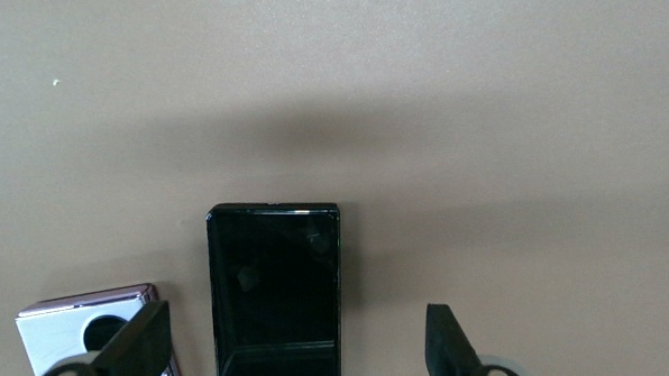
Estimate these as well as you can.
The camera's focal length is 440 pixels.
By how much, and which way, is the longer black slab phone @ 274,253 off to the side of the gripper? Answer in cm. Left 1.7 cm
If I want the jaws centered on the longer black slab phone @ 274,253 vertically in the wrist view, how far up or down do I go? Answer in cm. Up 0.1 cm
Quick check: fingertips to the longer black slab phone @ 274,253, along the approach axis, how far? Answer in cm. 6.6 cm
